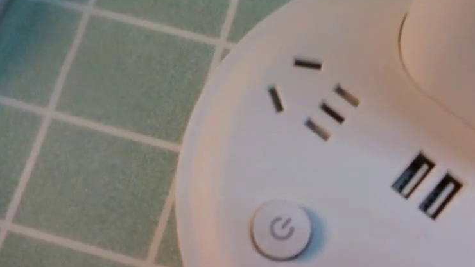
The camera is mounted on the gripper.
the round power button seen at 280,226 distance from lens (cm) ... 14.8
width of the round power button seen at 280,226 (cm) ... 1.5
